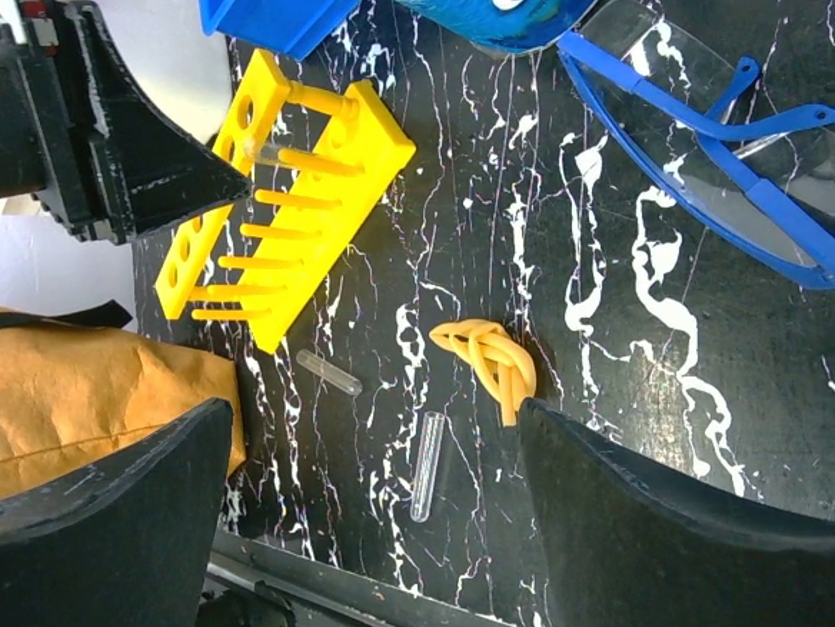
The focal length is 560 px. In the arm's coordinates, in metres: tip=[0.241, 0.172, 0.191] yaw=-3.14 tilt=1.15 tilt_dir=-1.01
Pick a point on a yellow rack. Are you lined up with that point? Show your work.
Yellow rack: at (363, 148)
Going straight down, the gripper lands at: (665, 386)
Error right in the picture ≈ -0.192 m
Error up in the picture ≈ 0.159 m
Picture right, in the arm's axes = (cos(yaw), sin(yaw)) = (cos(-3.14), sin(-3.14)) = (-1.000, -0.002)
Picture up, in the arm's axes = (-sin(yaw), cos(yaw)) = (0.002, -1.000)
Move = error right * picture right + error up * picture up = -0.192 * (-1.000, -0.002) + 0.159 * (0.002, -1.000) = (0.192, -0.159) m
Goal = tip + move = (0.241, 0.172) + (0.192, -0.159) = (0.433, 0.013) m
Distance to move = sqrt(0.192^2 + (-0.159)^2) = 0.249 m
Lined up (within 0.02 m)? 0.249 >= 0.02, so no
